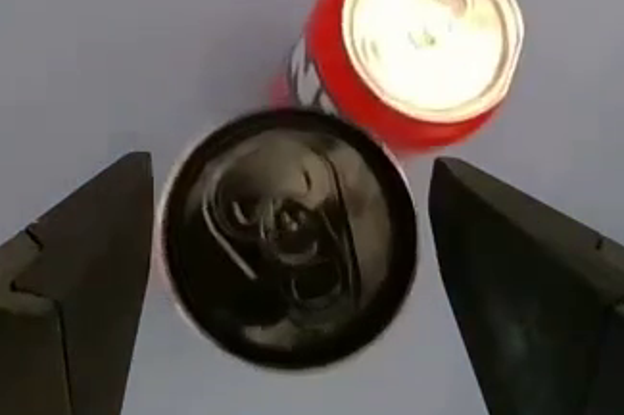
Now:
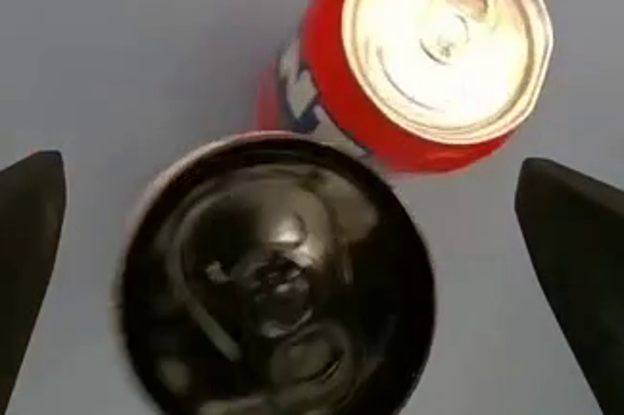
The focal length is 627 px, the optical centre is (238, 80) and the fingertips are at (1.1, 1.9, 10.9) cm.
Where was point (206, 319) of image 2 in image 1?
[234, 254]
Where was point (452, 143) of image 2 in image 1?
[438, 121]
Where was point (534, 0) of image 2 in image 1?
out of view
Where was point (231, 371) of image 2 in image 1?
[257, 294]
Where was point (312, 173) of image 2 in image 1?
[317, 138]
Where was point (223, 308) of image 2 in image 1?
[249, 242]
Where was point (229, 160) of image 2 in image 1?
[247, 128]
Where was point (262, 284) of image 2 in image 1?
[279, 223]
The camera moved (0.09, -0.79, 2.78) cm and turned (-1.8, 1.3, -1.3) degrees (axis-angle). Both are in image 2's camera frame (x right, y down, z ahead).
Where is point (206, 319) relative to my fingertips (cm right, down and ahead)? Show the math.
Same point in image 1: (234, 254)
Lens distortion: small
With the camera's turn undone = (234, 254) rotated by (1.8, -1.3, 1.3) degrees = (216, 233)
Parallax in y = 233 - 319 = -86 px
Pixels from centre = 233 - 80 = 153 px
Depth = (focal length · move down - pixels from centre · move ahead) / parallax = (627 · (-0.79) - 153 · 2.78) / (-86) = (-495.33 - 425.34) / (-86) = -920.67 / (-86) = 10.7 cm
Right of the camera = (x - centre x) · depth / focal length = (206 - 238) · 10.7 / 627 = -0.5 cm
Down from the camera = (y - centre y) · depth / focal length = (319 - 80) · 10.7 / 627 = 4.1 cm
Offset = (right, down, depth) - fingertips = (-0.5, 4.1, 10.7) - (1.1, 1.9, 10.9) = (-1.6, 2.2, -0.2) cm
Between the fingers? no
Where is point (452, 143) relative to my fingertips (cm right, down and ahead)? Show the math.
Same point in image 1: (438, 121)
Lens distortion: small
With the camera's turn undone = (438, 121) rotated by (1.8, -1.3, 1.3) degrees = (421, 105)
Parallax in y = 105 - 143 = -38 px
Pixels from centre = 105 - 80 = 25 px
Depth = (focal length · move down - pixels from centre · move ahead) / parallax = (627 · (-0.79) - 25 · 2.78) / (-38) = (-495.33 - 69.5) / (-38) = -564.83 / (-38) = 14.9 cm
Right of the camera = (x - centre x) · depth / focal length = (452 - 238) · 14.9 / 627 = 5.1 cm
Down from the camera = (y - centre y) · depth / focal length = (143 - 80) · 14.9 / 627 = 1.5 cm
Offset = (right, down, depth) - fingertips = (5.1, 1.5, 14.9) - (1.1, 1.9, 10.9) = (4.0, -0.4, 4.0) cm
Between the fingers? no
